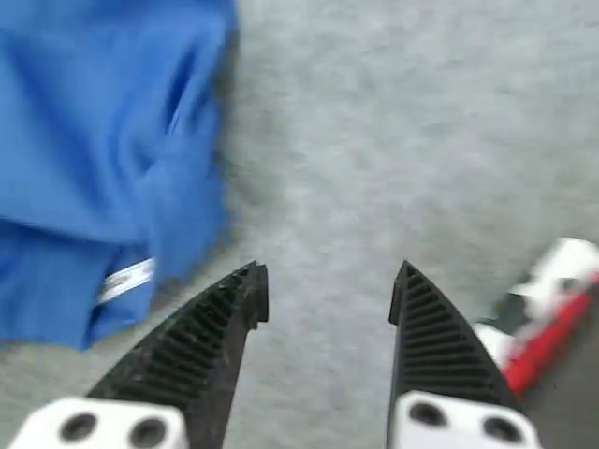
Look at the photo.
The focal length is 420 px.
Of the surface at column 554, row 82 and the surface at column 401, row 415, the one nearer the lens is the surface at column 401, row 415.
Relative to the camera, the surface at column 272, row 208 sits at a depth of one hundred ninety-nine millimetres.
Relative to the camera, the surface at column 595, row 138 sits at a depth of two hundred one millimetres.
From the look of it, the surface at column 120, row 200 is one hundred eighty-seven millimetres from the camera.
Seen from the camera, the surface at column 132, row 299 lies at a depth of two hundred two millimetres.
The surface at column 120, row 200 and the surface at column 132, row 299 are forty-nine millimetres apart.
The surface at column 395, row 215 has a depth from the camera of two hundred three millimetres.
